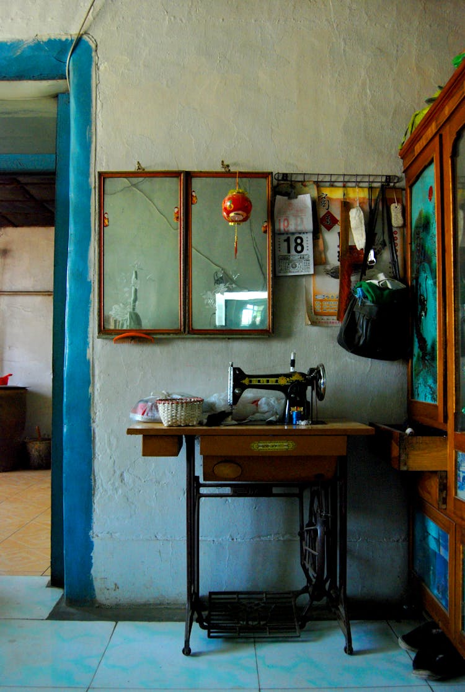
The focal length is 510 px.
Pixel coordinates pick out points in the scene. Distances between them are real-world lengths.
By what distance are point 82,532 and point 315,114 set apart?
8.20 feet

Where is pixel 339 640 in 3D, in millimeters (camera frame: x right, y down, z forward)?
(479, 1319, 2271)

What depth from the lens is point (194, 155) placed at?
268 centimetres

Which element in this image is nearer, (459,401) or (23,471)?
(459,401)

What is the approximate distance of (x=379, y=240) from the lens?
268cm

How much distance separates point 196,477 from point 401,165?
1.92 metres

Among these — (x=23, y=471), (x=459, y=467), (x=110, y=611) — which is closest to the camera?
(x=459, y=467)

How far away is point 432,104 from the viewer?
2240mm

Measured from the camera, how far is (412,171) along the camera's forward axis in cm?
255

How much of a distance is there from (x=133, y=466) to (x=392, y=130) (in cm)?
224

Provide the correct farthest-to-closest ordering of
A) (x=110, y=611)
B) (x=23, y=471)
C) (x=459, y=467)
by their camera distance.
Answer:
1. (x=23, y=471)
2. (x=110, y=611)
3. (x=459, y=467)

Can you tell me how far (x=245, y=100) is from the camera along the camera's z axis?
2689 mm

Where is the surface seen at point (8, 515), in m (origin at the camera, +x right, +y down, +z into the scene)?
(-1.83, 1.38, 4.14)

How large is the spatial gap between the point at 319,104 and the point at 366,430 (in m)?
1.75

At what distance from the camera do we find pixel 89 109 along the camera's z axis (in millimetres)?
2688

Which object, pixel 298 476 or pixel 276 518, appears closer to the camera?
pixel 298 476

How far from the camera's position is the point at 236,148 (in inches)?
106

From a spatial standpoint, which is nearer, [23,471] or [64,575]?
[64,575]

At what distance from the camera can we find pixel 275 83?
2.70 meters

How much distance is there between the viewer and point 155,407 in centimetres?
236

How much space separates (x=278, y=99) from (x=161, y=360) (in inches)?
59.7

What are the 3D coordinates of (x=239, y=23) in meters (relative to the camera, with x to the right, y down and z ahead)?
(0.04, -1.72, 2.70)

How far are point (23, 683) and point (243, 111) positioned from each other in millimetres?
2783
